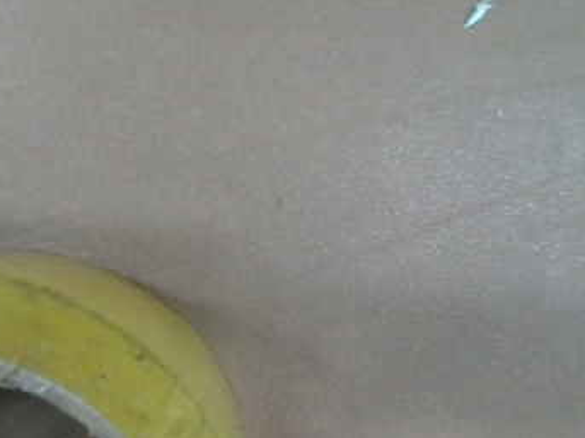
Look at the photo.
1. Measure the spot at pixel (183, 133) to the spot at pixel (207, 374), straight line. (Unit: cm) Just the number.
5.5
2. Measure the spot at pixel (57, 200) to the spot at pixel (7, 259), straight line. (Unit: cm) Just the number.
2.6
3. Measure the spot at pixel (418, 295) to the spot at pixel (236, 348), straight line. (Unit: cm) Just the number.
4.4
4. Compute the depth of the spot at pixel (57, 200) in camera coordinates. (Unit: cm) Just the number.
14.6
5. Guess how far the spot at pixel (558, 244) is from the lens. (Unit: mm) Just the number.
159
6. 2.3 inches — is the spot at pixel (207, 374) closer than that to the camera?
Nope.
